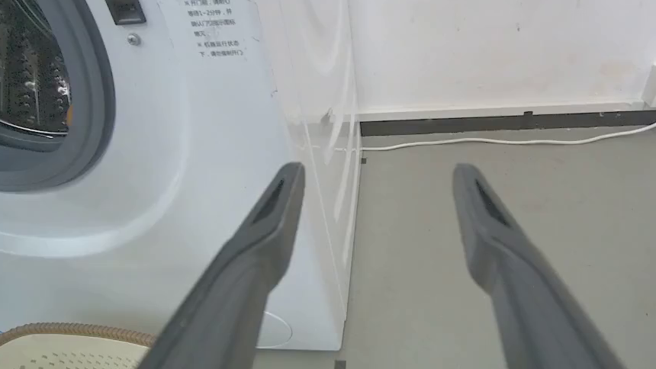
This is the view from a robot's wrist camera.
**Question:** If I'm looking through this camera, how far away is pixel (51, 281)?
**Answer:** 484 mm

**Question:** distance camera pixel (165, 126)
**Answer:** 322 mm

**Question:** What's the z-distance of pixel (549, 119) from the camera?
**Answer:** 795 mm

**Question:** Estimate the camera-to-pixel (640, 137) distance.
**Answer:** 757 mm

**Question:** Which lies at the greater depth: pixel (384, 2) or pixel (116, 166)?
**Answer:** pixel (384, 2)

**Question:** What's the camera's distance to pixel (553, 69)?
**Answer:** 730 mm

